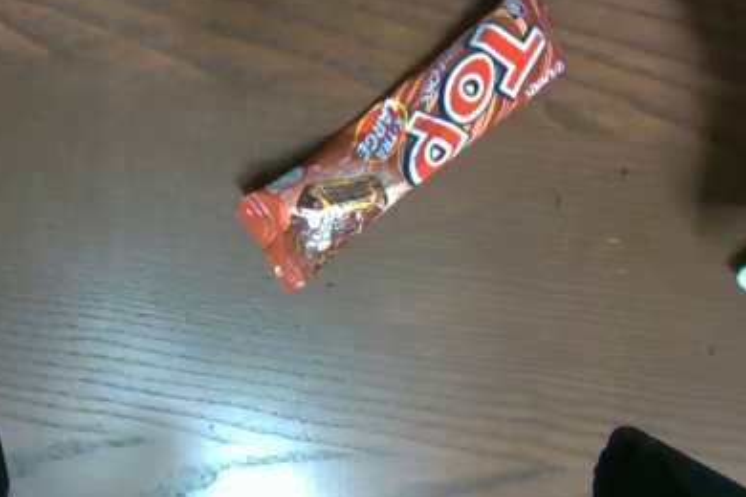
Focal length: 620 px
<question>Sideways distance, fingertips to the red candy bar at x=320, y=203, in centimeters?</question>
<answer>1.0 centimetres right</answer>
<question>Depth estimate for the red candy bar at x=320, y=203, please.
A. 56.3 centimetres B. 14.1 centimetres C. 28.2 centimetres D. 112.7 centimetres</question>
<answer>C</answer>
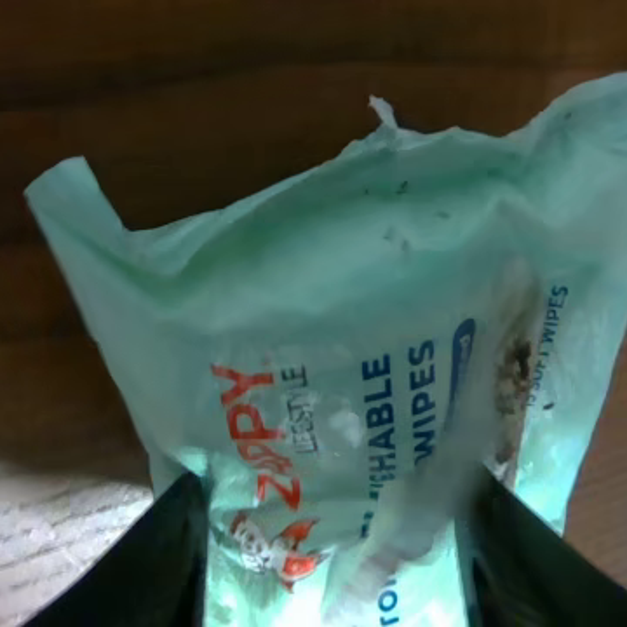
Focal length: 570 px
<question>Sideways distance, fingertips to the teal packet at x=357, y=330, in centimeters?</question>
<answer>0.6 centimetres right</answer>
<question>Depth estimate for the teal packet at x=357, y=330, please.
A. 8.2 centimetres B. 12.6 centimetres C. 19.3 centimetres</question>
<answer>A</answer>
